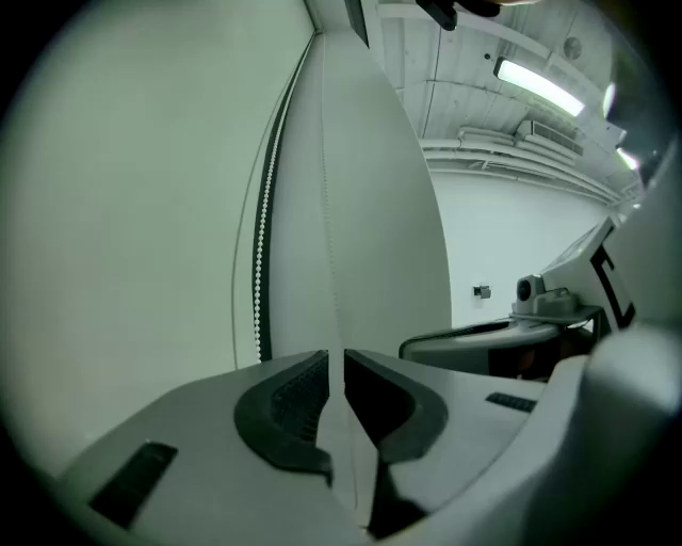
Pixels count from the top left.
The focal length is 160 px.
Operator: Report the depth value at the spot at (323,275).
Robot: Along the camera's viewing axis, the spot at (323,275) is 20.1 centimeters out.
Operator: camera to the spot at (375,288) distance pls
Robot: The photo places the spot at (375,288) at a depth of 18.4 centimeters.
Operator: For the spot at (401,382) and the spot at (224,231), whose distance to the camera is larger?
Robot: Seen from the camera, of the spot at (401,382) and the spot at (224,231) the further one is the spot at (224,231).
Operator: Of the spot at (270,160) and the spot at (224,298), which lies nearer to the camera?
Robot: Comparing how far the spot at (270,160) and the spot at (224,298) are from the camera, the nearer is the spot at (224,298).
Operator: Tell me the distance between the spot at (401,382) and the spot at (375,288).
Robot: The straight-line distance between the spot at (401,382) and the spot at (375,288) is 12.8 centimeters.
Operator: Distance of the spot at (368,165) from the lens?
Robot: Measured from the camera, the spot at (368,165) is 20.0 centimeters away.
